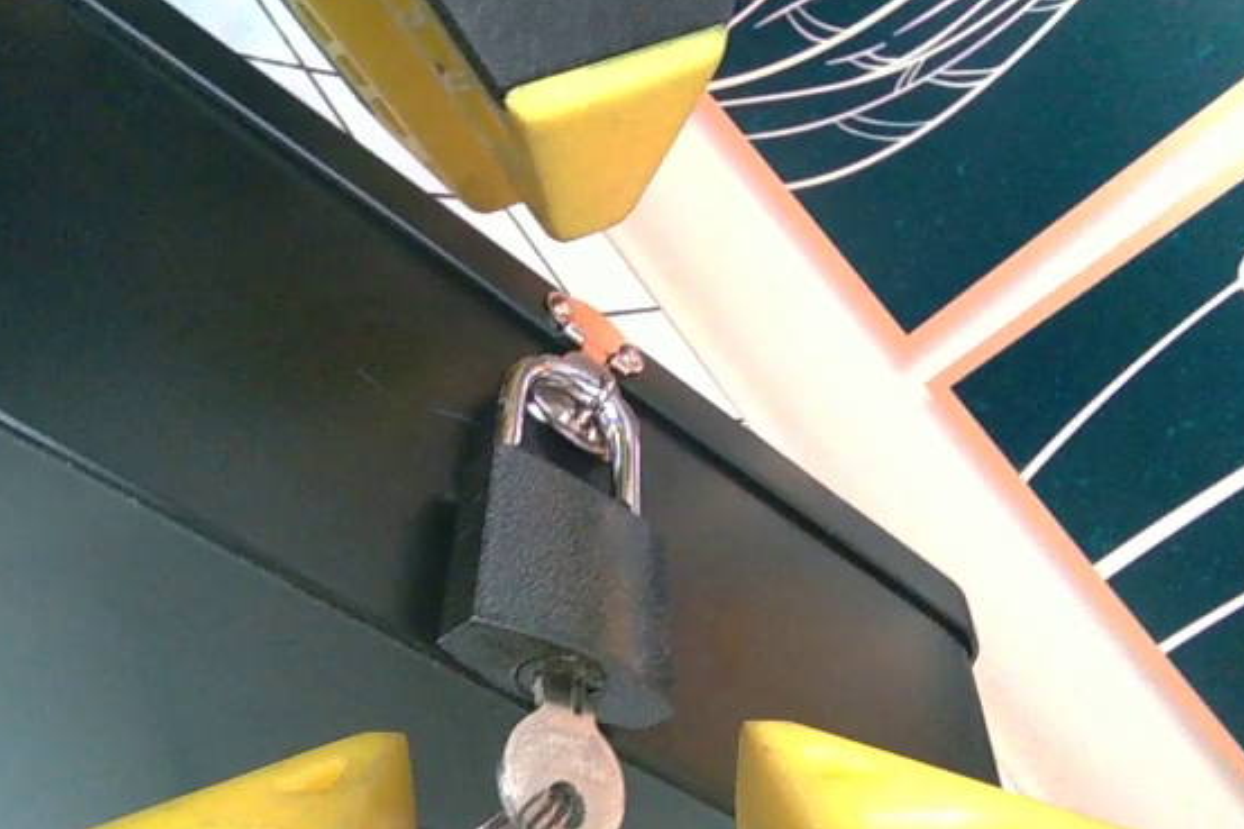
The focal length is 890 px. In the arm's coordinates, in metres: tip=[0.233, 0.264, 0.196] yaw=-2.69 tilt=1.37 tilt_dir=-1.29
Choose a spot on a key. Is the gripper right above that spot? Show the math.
Key: pixel (560, 755)
Spot straight below the gripper: (517, 808)
Error right in the image ≈ 0.004 m
Error up in the image ≈ 0.007 m
Image right, in the arm's axes = (cos(yaw), sin(yaw)) = (cos(-2.69), sin(-2.69)) = (-0.900, -0.436)
Image up, in the arm's axes = (-sin(yaw), cos(yaw)) = (0.436, -0.900)
Move = error right × image right + error up × image up = 0.004 × (-0.900, -0.436) + 0.007 × (0.436, -0.900) = (-0.001, -0.008) m
Target = tip + move = (0.233, 0.264) + (-0.001, -0.008) = (0.232, 0.256) m
Length of the move = √((-0.001)² + (-0.008)²) = 0.008 m
Lined up (within 0.02 m)? 0.008 < 0.02, so yes
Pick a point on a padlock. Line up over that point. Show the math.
Padlock: pixel (560, 576)
Spot straight below the gripper: (517, 808)
Error right in the image ≈ -0.002 m
Error up in the image ≈ 0.025 m
Image right, in the arm's axes = (cos(yaw), sin(yaw)) = (cos(-2.69), sin(-2.69)) = (-0.900, -0.436)
Image up, in the arm's axes = (-sin(yaw), cos(yaw)) = (0.436, -0.900)
Move = error right × image right + error up × image up = -0.002 × (-0.900, -0.436) + 0.025 × (0.436, -0.900) = (0.013, -0.022) m
Target = tip + move = (0.233, 0.264) + (0.013, -0.022) = (0.246, 0.242) m
Length of the move = √(0.013² + (-0.022)²) = 0.026 m
Lined up before moving (within 0.02 m)? 0.026 ≥ 0.02, so no
